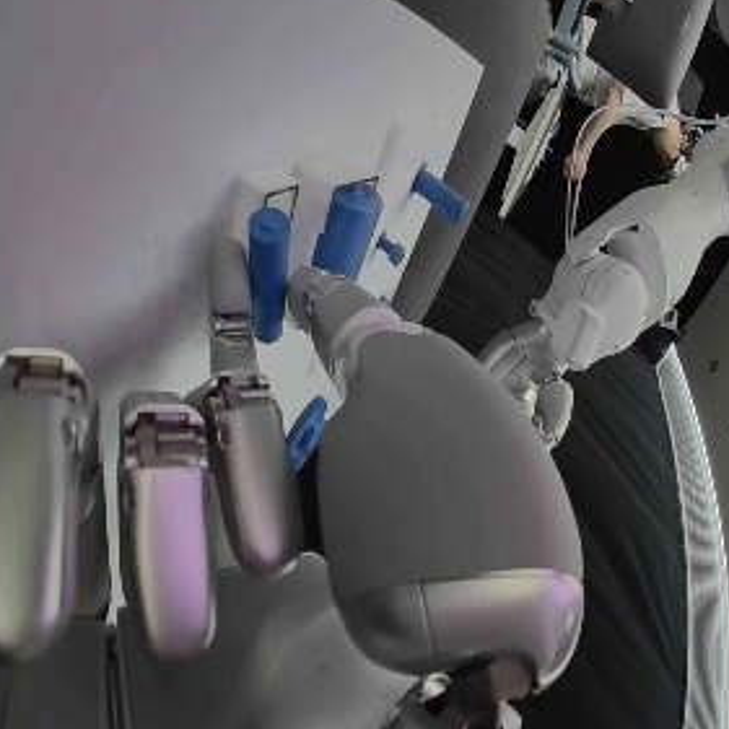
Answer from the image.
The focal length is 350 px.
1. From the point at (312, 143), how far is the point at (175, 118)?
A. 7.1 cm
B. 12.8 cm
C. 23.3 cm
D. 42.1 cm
A
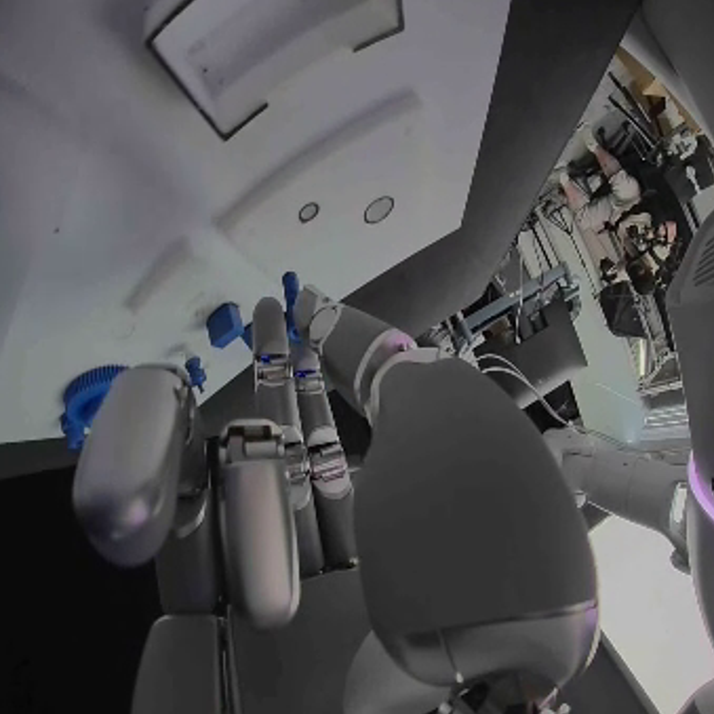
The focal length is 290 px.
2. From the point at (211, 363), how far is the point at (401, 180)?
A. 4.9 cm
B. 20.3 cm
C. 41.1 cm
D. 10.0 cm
B
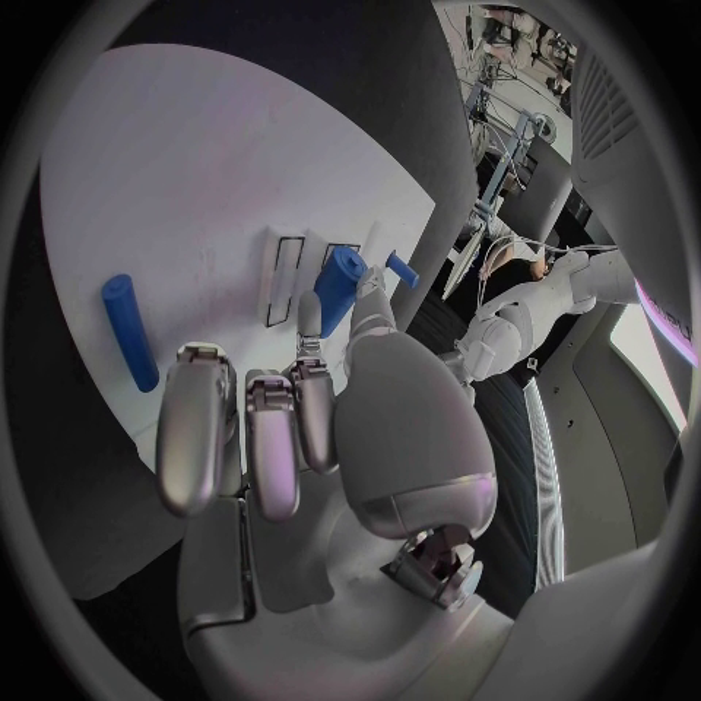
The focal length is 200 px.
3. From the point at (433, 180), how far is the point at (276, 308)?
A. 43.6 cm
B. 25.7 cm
B
